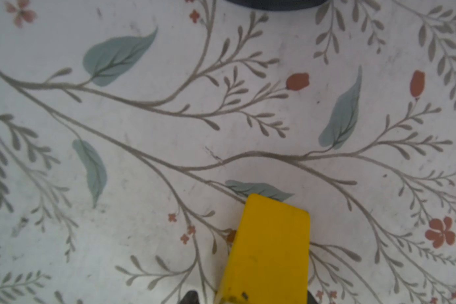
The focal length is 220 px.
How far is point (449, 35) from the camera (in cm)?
9.1
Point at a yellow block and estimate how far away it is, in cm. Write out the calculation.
Pixel: (260, 297)
Edge pixels: (230, 252), (307, 277)
Apparent size = √((307 - 230)² + (277 - 252)²) = 81 px
Real size ≈ 2.9 cm
Distance from the camera = focal length × real size / apparent size = 220 × 2.9 / 81 = 7.9 cm
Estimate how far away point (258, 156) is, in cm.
9.7
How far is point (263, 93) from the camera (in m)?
0.093
